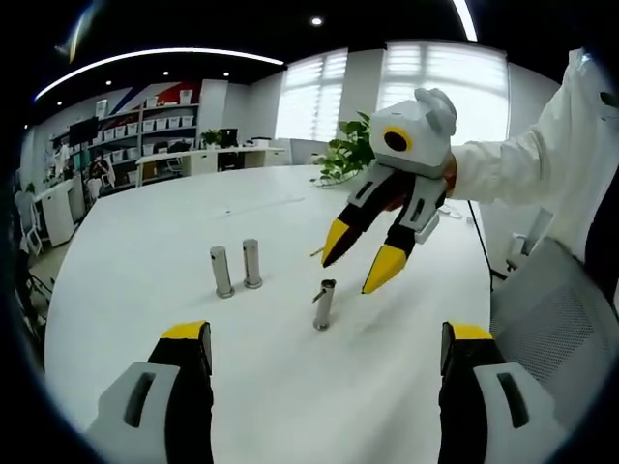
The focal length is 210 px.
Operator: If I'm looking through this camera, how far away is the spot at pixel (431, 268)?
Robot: 36.3 centimeters
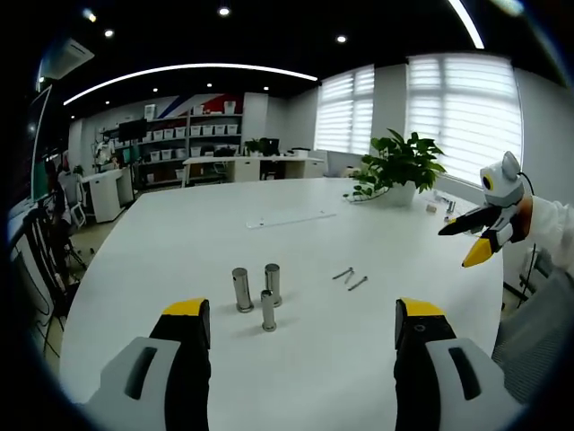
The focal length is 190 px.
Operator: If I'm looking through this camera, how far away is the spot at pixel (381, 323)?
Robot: 22.4 centimeters
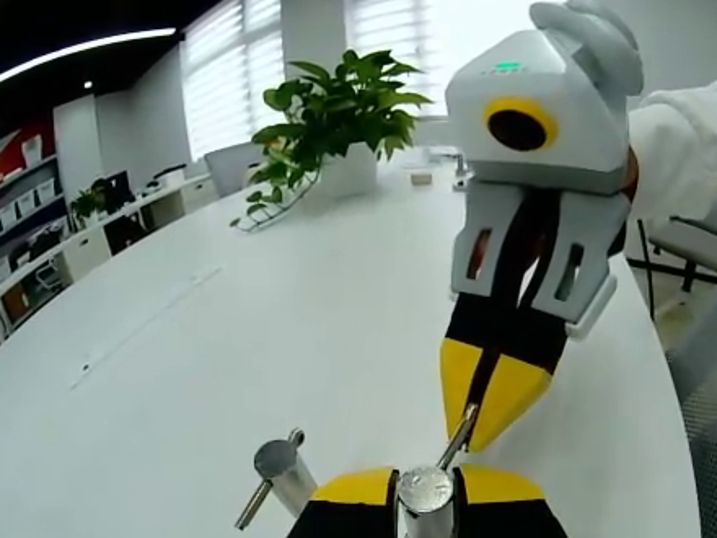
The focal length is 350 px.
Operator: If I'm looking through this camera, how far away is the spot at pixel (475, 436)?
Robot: 12.6 centimeters
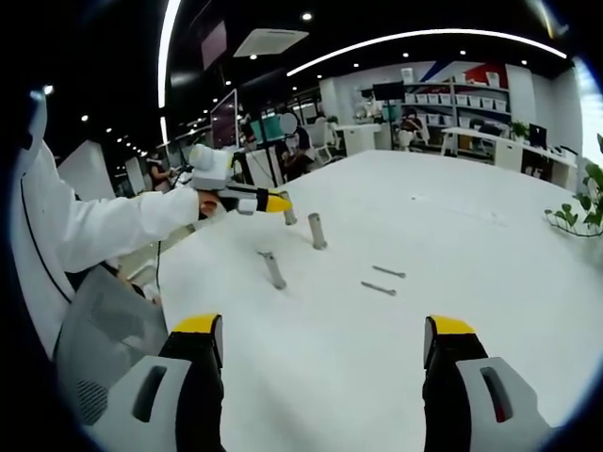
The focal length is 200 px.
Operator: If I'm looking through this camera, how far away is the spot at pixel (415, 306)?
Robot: 21.6 centimeters
